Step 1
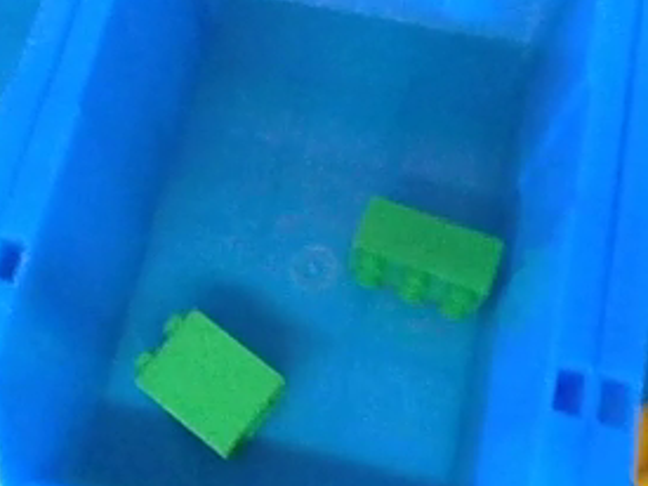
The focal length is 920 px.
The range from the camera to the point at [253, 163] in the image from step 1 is 36 cm.
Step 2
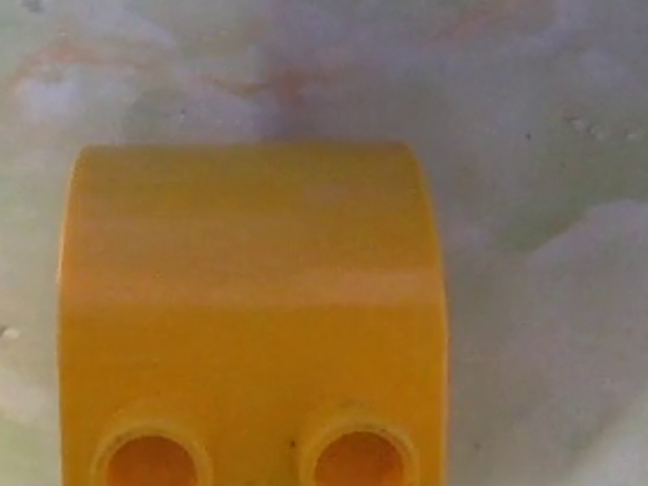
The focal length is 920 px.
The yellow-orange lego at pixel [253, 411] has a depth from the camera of 7 cm.
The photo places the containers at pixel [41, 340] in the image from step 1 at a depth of 25 cm.
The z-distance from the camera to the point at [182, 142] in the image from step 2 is 10 cm.
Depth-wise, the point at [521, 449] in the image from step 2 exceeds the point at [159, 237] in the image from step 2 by 3 cm.
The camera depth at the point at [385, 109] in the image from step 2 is 10 cm.
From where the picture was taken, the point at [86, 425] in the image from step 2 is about 7 cm away.
